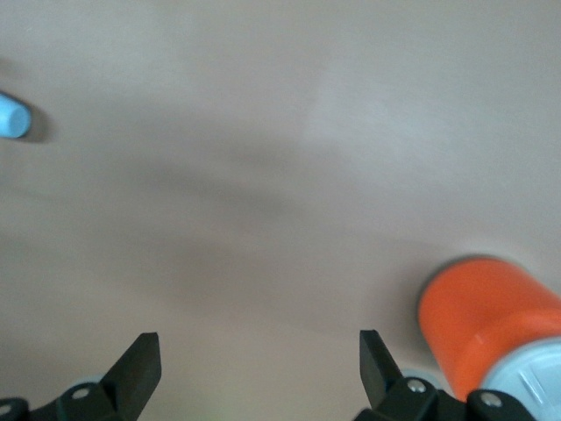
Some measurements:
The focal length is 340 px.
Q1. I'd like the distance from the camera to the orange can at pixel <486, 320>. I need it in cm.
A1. Seen from the camera, the orange can at pixel <486, 320> lies at a depth of 37.3 cm.

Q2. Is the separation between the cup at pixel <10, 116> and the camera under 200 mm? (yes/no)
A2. no

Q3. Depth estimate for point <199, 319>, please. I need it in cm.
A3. Point <199, 319> lies at roughly 60.5 cm from the camera.

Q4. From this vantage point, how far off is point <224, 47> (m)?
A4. The estimated depth of point <224, 47> from the camera is 0.493 m.

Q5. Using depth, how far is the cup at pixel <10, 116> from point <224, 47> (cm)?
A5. Point <224, 47> lies at a distance from the cup at pixel <10, 116> of about 34.3 cm.

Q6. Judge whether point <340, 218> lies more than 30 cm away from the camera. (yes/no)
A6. yes

